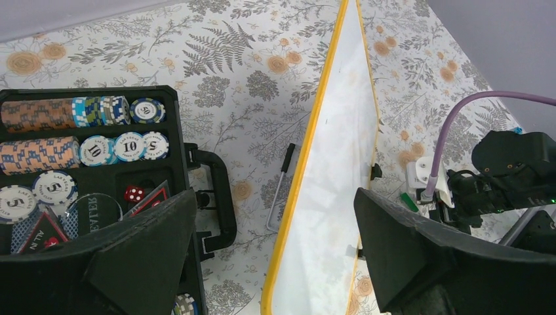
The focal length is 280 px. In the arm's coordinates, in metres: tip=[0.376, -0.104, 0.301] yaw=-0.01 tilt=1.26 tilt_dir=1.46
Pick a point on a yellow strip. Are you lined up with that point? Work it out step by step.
Yellow strip: pixel (303, 155)
Spot straight below the gripper: (223, 240)
Error right in the picture: about 0.038 m
Error up in the picture: about 0.047 m
Picture right, in the arm's axes = (cos(yaw), sin(yaw)) = (cos(-0.01), sin(-0.01)) = (1.000, -0.010)
Picture up, in the arm's axes = (-sin(yaw), cos(yaw)) = (0.010, 1.000)
Move = error right * picture right + error up * picture up = 0.038 * (1.000, -0.010) + 0.047 * (0.010, 1.000) = (0.038, 0.047) m
Goal = tip + move = (0.376, -0.104) + (0.038, 0.047) = (0.414, -0.057) m
Length of the move = sqrt(0.038^2 + 0.047^2) = 0.060 m
Lined up (within 0.02 m)? 0.060 >= 0.02, so no
